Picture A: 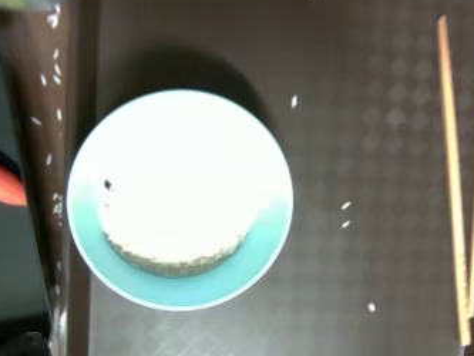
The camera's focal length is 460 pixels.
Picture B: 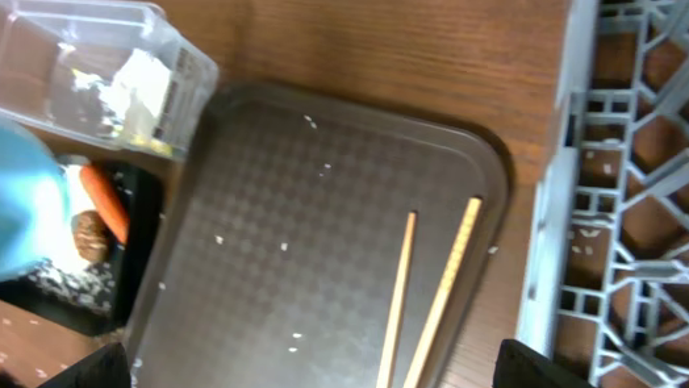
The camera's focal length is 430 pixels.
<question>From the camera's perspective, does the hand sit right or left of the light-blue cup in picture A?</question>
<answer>Right.</answer>
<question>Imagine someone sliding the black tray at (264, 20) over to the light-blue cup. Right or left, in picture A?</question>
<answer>Left.</answer>
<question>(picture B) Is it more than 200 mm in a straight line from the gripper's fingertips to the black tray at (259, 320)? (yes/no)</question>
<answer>Yes.</answer>
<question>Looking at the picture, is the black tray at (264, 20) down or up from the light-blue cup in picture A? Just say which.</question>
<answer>Up.</answer>
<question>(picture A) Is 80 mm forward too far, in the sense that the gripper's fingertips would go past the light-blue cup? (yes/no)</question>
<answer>No.</answer>
